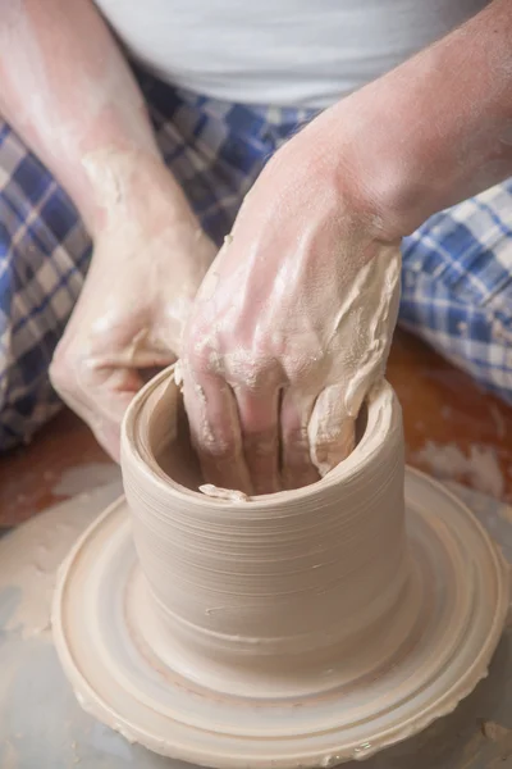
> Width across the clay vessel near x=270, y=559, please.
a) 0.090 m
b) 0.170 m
b
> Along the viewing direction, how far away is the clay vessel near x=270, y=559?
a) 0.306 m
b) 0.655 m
b
